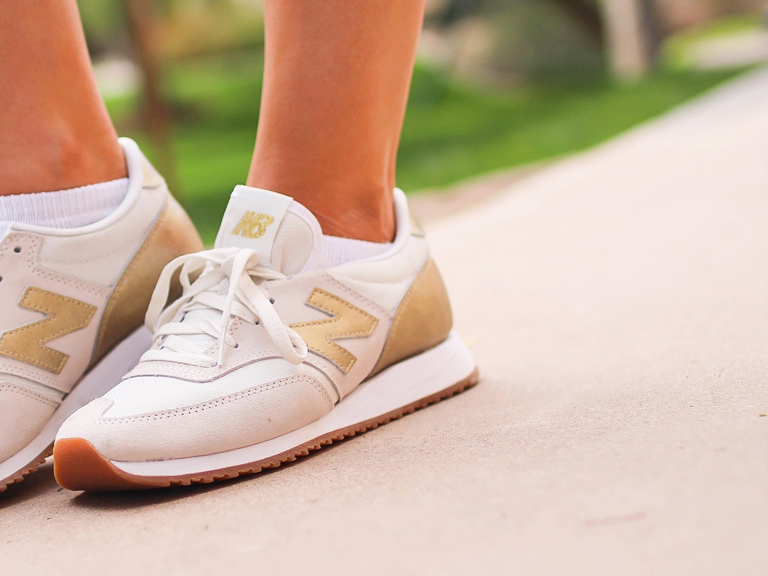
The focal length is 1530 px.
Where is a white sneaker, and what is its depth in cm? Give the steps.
Pixel: (268, 354)
Edges: (55, 458), (439, 275)
Span in the image = √((439 - 55)² + (458 - 275)²) = 425 px
True span ≈ 24.6 cm
Distance = focal length × true span / span in the image = 1530 × 24.6 / 425 = 88.6 cm
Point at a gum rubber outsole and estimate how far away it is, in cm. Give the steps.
Pixel: (113, 477)
Edges: (59, 481), (476, 381)
Span in the image = √((476 - 59)² + (481 - 381)²) = 429 px
True span ≈ 23.0 cm
Distance = focal length × true span / span in the image = 1530 × 23.0 / 429 = 82.0 cm
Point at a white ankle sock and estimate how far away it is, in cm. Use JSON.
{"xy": [50, 209], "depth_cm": 91.8}
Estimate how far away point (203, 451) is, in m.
0.840
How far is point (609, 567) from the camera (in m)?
0.662
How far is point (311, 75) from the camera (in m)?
0.908
